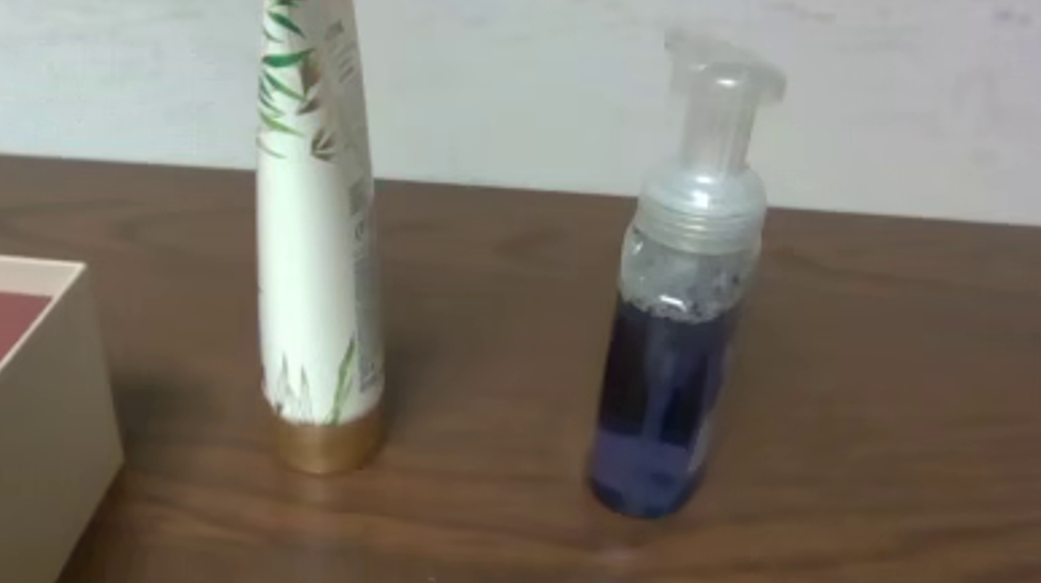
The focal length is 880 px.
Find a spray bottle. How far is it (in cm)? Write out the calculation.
Pixel: (689, 248)
Edge pixels: (621, 266), (742, 292)
Span in pixels = √((742 − 621)² + (292 − 266)²) = 124 px
True span ≈ 4.1 cm
Depth = focal length × true span / span in pixels = 880 × 4.1 / 124 = 29.1 cm
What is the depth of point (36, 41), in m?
0.590
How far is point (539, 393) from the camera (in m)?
0.405
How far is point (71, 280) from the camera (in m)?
0.302
